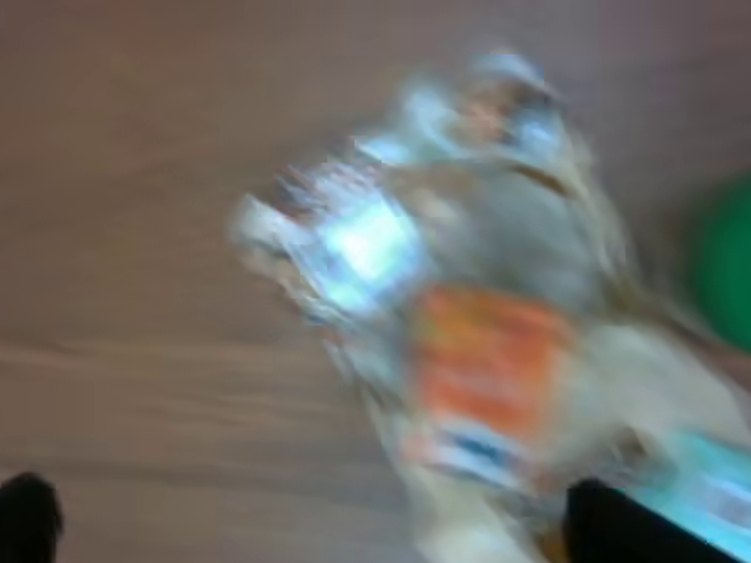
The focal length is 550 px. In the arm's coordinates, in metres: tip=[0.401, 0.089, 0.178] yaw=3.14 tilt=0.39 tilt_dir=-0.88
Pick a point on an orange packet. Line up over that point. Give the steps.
Orange packet: at (494, 336)
Going straight down, the gripper lands at: (410, 345)
Offset right in the picture: about 0.032 m
Offset up in the picture: about 0.009 m
Picture right, in the arm's axes = (cos(yaw), sin(yaw)) = (cos(3.14), sin(3.14)) = (-1.000, 0.002)
Picture up, in the arm's axes = (-sin(yaw), cos(yaw)) = (-0.002, -1.000)
Move = offset right * picture right + offset up * picture up = 0.032 * (-1.000, 0.002) + 0.009 * (-0.002, -1.000) = (-0.032, -0.009) m
Goal = tip + move = (0.401, 0.089) + (-0.032, -0.009) = (0.369, 0.080) m
Distance to move = sqrt((-0.032)^2 + (-0.009)^2) = 0.033 m
Already lined up (within 0.02 m)? 0.033 >= 0.02, so no
